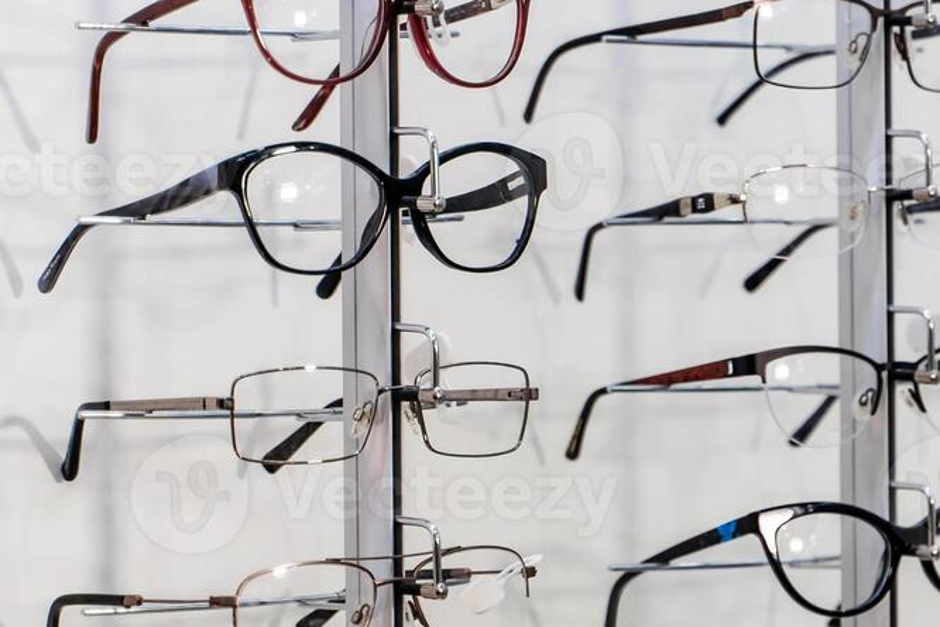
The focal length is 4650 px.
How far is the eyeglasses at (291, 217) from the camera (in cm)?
218.6
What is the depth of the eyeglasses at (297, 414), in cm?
220.2
